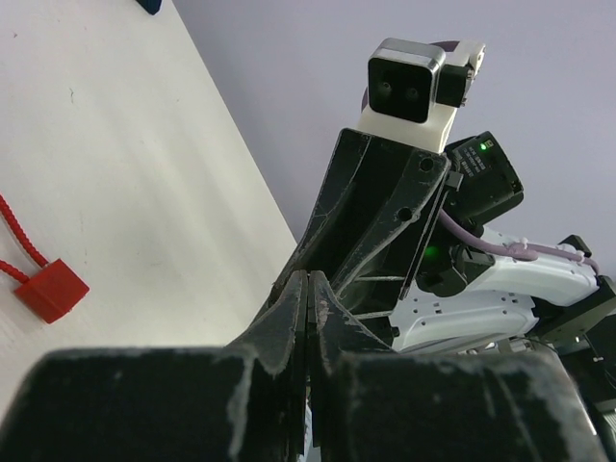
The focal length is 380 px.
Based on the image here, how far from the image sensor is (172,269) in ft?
1.268

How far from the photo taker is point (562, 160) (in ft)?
2.219

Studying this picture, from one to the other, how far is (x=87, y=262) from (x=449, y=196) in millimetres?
291

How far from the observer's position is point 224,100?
75.2cm

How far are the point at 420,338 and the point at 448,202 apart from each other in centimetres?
24.0

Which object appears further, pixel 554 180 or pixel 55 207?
pixel 554 180

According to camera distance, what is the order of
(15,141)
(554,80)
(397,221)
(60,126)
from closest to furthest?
(397,221) → (15,141) → (60,126) → (554,80)

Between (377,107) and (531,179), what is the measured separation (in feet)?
1.914

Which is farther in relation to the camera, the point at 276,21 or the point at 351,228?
the point at 276,21

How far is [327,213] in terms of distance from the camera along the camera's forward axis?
0.212m

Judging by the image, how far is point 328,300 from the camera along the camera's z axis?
0.109 metres

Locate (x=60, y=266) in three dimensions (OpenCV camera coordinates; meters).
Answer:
(-0.176, 0.025, 0.257)

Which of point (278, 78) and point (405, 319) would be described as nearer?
point (405, 319)

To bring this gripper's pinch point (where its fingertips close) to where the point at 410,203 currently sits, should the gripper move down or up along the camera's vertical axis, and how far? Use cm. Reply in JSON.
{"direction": "up", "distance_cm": 3.4}

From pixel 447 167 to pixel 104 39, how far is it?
0.430 metres

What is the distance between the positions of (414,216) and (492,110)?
0.577 m

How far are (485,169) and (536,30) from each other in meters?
0.513

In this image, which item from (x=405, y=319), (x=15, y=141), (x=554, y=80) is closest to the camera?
(x=15, y=141)

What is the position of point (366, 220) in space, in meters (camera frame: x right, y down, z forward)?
(0.030, -0.005, 0.215)

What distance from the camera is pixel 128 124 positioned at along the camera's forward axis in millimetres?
412

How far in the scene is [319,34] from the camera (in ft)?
2.246

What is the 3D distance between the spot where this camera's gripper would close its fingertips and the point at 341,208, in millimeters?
74

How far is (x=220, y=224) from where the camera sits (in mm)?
512

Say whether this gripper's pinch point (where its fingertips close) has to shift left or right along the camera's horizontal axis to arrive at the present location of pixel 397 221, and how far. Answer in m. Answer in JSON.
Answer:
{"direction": "right", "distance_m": 0.047}

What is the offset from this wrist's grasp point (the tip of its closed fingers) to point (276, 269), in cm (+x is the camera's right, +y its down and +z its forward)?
(-6.0, 4.7, 47.5)

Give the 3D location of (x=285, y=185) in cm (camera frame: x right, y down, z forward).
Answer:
(-6.0, -9.3, 78.2)

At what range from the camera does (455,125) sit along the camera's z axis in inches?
27.21
